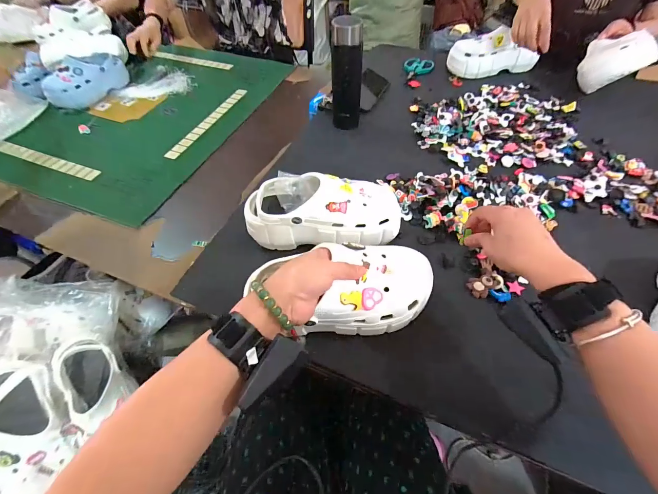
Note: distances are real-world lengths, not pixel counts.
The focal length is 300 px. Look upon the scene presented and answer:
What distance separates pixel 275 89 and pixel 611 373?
1.126m

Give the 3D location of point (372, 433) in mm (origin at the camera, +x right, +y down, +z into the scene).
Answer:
(75, 320, 518)

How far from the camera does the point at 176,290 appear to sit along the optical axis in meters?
0.488

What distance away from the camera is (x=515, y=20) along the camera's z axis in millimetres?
664

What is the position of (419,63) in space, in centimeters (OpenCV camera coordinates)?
(26.0, -52.8, 86.9)

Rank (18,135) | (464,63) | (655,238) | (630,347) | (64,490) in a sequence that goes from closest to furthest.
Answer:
(64,490) < (630,347) < (655,238) < (464,63) < (18,135)

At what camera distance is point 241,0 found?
46.40 inches

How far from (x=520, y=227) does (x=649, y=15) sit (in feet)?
3.181

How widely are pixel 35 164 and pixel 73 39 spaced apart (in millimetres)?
528

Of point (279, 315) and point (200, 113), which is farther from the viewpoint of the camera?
point (200, 113)

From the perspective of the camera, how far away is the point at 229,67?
45.78 inches

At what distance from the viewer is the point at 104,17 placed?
1.053m

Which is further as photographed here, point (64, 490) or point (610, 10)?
point (610, 10)

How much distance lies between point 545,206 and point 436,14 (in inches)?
87.20

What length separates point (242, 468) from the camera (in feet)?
1.555

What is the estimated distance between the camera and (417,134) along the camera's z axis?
686 mm

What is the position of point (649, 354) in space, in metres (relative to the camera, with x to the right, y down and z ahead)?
(0.271, 0.091, 0.255)

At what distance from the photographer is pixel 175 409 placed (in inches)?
10.00

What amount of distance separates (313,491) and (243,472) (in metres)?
0.113

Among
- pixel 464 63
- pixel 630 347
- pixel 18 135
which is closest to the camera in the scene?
pixel 630 347

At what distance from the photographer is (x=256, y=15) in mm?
1209

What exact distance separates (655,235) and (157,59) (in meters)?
1.532

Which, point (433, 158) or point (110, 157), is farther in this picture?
point (110, 157)
